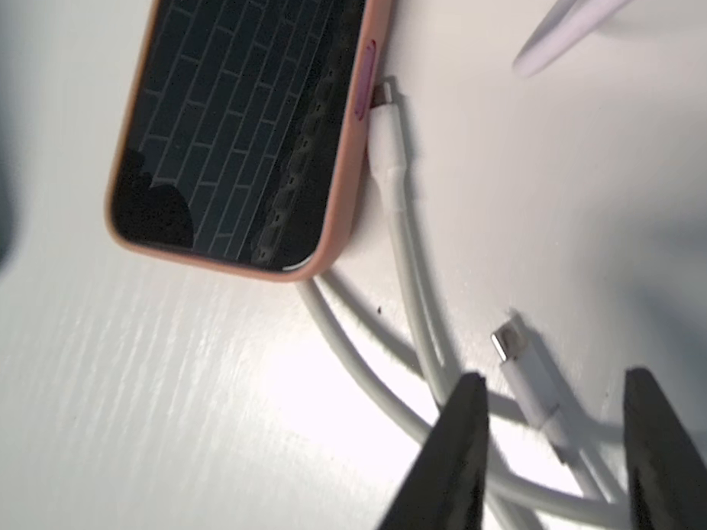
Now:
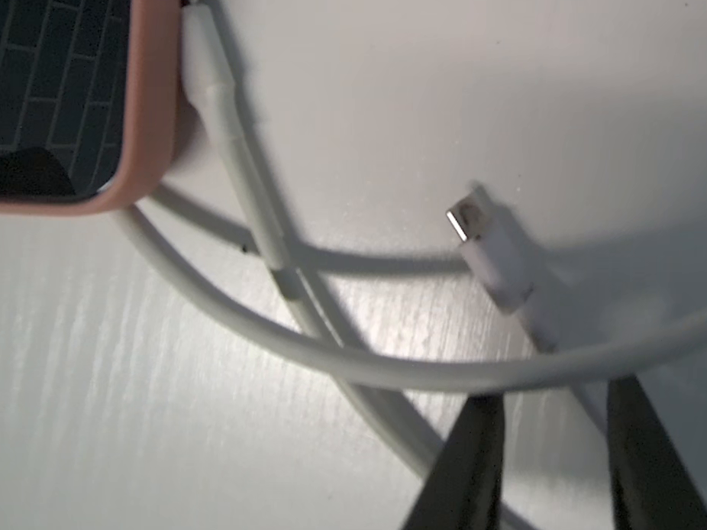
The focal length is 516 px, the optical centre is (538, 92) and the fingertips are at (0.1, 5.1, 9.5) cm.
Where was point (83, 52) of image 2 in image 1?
[302, 145]
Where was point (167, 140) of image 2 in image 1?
[347, 223]
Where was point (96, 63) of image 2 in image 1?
[308, 155]
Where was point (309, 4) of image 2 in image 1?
[469, 115]
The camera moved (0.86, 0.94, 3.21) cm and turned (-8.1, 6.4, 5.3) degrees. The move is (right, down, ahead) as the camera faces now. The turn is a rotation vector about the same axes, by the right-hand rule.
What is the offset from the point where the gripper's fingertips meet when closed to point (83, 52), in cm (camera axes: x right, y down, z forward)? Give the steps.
In image 1: (302, 145)
Lens distortion: small
Corrected for the turn = (302, 145) rotated by (8.1, -6.4, -5.3) degrees = (233, 98)
Parallax in x = 233 − 83 = 150 px
Pixels from centre = 233 − 538 = -305 px
Depth = (focal length × move right − pixels from centre × move ahead) ÷ parallax = (516 × 0.86 − (-305) × 3.21) ÷ 150 = (443.76 − (-979.05)) ÷ 150 = 1422.81 ÷ 150 = 9.5 cm
Right of the camera = (x − centre x) × depth ÷ focal length = (83 − 538) × 9.5 ÷ 516 = -8.4 cm
Down from the camera = (y − centre y) × depth ÷ focal length = (52 − 92) × 9.5 ÷ 516 = -0.7 cm
Offset = (right, down, depth) − fingertips = (-8.4, -0.7, 9.5) − (0.1, 5.1, 9.5) = (-8.5, -5.8, 0.0) cm
Between the fingers? no
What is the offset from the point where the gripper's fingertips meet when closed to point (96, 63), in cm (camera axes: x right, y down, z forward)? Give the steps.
In image 1: (308, 155)
Lens distortion: small
Corrected for the turn = (308, 155) rotated by (8.1, -6.4, -5.3) degrees = (242, 108)
Parallax in x = 242 − 96 = 146 px
Pixels from centre = 242 − 538 = -296 px
Depth = (focal length × move right − pixels from centre × move ahead) ÷ parallax = (516 × 0.86 − (-296) × 3.21) ÷ 146 = (443.76 − (-950.16)) ÷ 146 = 1393.92 ÷ 146 = 9.5 cm
Right of the camera = (x − centre x) × depth ÷ focal length = (96 − 538) × 9.5 ÷ 516 = -8.1 cm
Down from the camera = (y − centre y) × depth ÷ focal length = (63 − 92) × 9.5 ÷ 516 = -0.5 cm
Offset = (right, down, depth) − fingertips = (-8.1, -0.5, 9.5) − (0.1, 5.1, 9.5) = (-8.2, -5.6, 0.0) cm
Between the fingers? no
